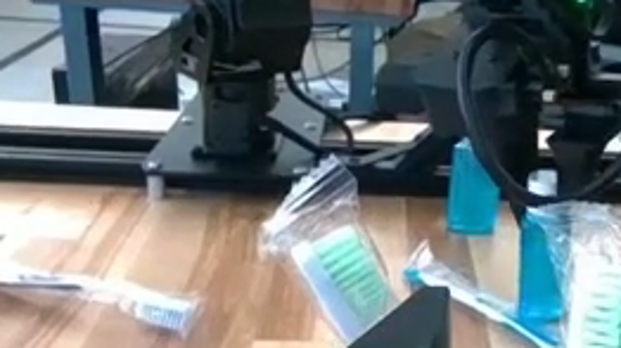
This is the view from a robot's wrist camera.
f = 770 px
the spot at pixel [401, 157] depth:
62.2cm.
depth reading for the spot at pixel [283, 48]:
59.6cm.
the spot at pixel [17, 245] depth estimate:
54.8cm.
